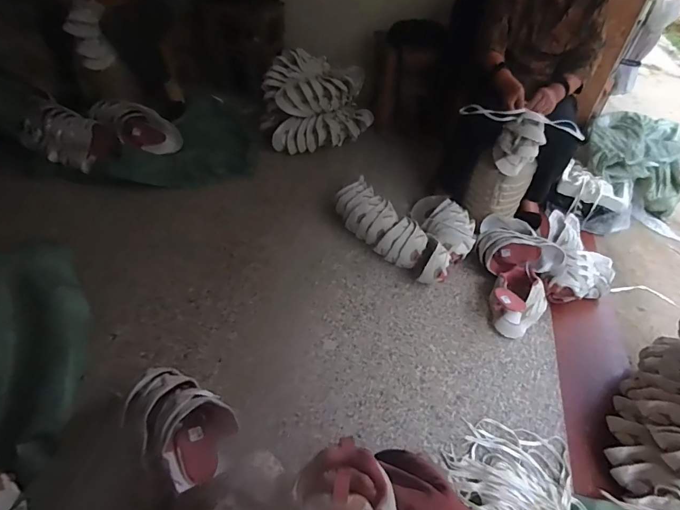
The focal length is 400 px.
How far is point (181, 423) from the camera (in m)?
0.77
